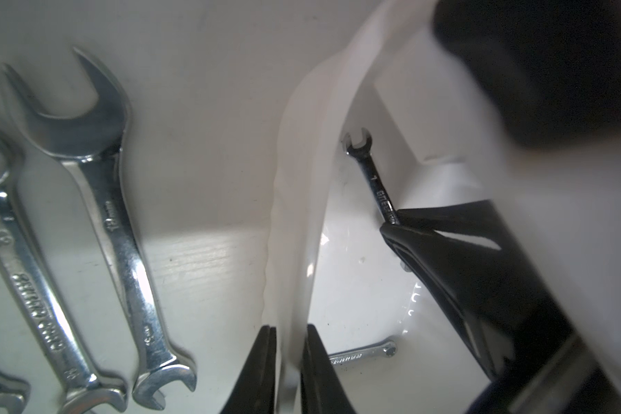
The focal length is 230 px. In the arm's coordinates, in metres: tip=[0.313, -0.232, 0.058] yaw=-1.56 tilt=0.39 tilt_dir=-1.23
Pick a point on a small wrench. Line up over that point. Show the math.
Small wrench: pixel (384, 348)
Where the gripper would land: (261, 268)
Error right in the picture ~ 0.099 m
Error up in the picture ~ -0.092 m
Picture right, in the arm's axes = (cos(yaw), sin(yaw)) = (cos(-1.56), sin(-1.56)) = (0.011, -1.000)
Picture up, in the arm's axes = (-sin(yaw), cos(yaw)) = (1.000, 0.011)
Move = error right * picture right + error up * picture up = 0.099 * (0.011, -1.000) + (-0.092) * (1.000, 0.011) = (-0.091, -0.100) m
Goal = tip + move = (0.313, -0.232) + (-0.091, -0.100) = (0.222, -0.332) m
Distance to move = sqrt((-0.091)**2 + (-0.100)**2) = 0.135 m
Lined up before moving (within 0.02 m)? 0.135 >= 0.02, so no
